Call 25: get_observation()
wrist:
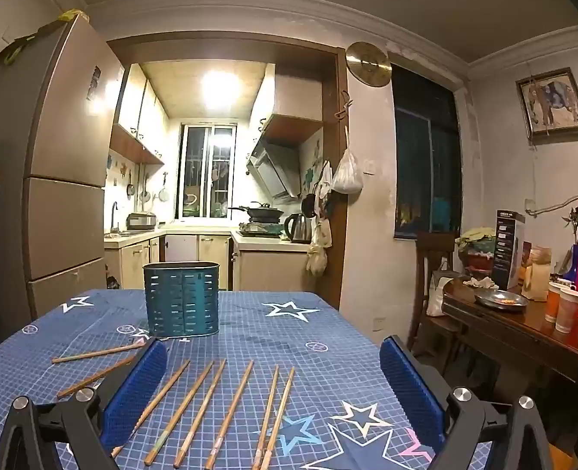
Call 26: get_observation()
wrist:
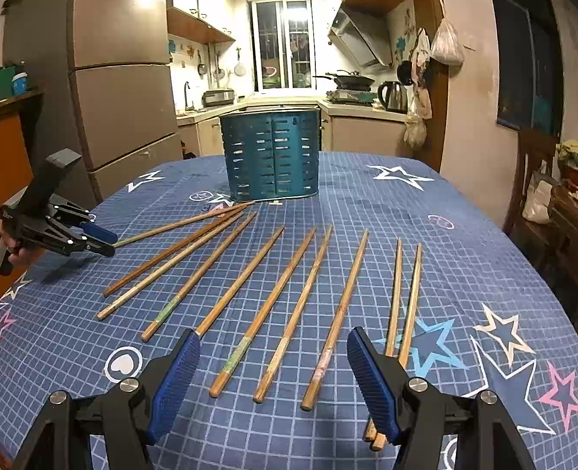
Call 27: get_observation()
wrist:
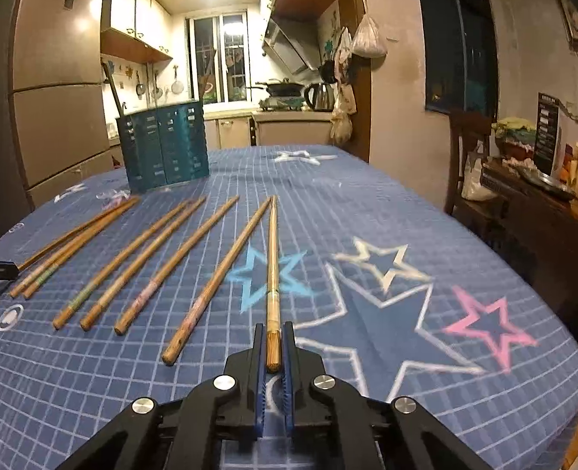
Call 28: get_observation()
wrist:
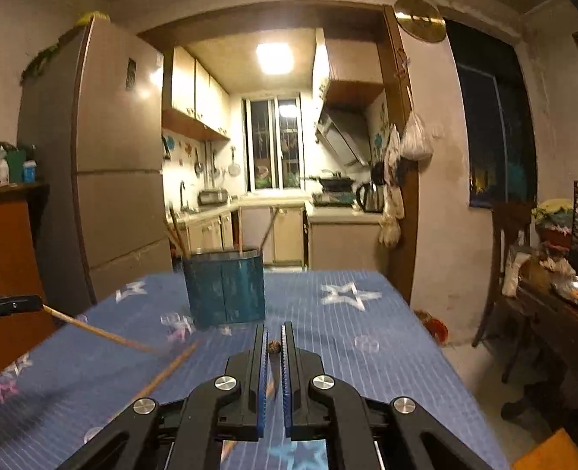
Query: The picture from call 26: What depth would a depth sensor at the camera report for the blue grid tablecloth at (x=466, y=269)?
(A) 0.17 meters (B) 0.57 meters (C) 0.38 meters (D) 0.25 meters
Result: D
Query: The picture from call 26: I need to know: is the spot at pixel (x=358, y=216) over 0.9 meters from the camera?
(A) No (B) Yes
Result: A
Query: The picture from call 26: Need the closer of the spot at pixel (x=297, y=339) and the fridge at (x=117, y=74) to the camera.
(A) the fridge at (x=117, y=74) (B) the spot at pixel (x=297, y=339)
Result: B
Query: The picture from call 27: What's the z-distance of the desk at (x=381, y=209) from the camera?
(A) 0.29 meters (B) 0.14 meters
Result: A
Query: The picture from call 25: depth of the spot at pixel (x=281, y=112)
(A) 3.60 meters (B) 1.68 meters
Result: B
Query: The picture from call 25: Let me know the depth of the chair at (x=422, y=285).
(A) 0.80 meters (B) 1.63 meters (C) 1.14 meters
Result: B
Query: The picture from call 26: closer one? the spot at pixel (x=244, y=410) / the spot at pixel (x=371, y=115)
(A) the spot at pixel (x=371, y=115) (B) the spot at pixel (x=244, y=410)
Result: B
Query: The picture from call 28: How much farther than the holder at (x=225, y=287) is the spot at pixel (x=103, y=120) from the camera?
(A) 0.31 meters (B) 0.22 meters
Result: A
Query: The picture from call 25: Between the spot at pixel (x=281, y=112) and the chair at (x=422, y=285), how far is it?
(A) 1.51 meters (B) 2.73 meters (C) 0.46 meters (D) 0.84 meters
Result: A
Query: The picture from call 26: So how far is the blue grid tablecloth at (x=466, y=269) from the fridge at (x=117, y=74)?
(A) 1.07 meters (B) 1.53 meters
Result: A
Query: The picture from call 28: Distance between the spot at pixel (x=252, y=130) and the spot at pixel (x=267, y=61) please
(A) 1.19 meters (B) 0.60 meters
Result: A
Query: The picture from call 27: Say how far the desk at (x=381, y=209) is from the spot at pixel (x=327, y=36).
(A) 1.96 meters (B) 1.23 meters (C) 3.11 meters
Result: A
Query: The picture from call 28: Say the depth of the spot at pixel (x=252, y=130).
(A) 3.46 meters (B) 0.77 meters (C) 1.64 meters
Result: A
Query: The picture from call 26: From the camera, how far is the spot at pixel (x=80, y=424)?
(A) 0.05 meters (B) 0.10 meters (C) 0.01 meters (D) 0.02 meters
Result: A
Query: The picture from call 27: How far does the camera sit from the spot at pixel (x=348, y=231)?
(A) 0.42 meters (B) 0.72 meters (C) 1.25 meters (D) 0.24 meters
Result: D
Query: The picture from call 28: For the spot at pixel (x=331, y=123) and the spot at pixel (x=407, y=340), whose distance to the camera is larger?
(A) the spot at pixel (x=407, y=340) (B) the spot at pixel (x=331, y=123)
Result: B
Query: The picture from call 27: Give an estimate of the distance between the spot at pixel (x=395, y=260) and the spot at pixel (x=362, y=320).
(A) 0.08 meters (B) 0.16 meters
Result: A
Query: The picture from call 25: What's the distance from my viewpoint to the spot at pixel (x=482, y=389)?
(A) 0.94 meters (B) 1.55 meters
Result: A
